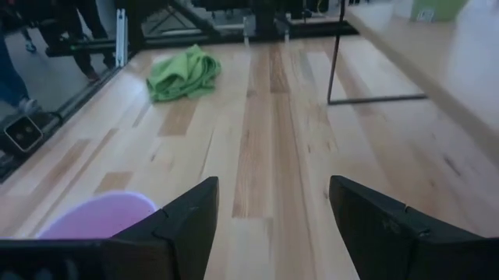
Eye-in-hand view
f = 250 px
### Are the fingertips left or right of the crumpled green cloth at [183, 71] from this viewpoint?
Right.

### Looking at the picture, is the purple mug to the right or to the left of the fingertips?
Left.

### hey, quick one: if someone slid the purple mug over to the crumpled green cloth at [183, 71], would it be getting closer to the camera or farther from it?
Farther.

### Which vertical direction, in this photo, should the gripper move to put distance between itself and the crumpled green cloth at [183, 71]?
Down.

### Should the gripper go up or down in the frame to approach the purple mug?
Down.

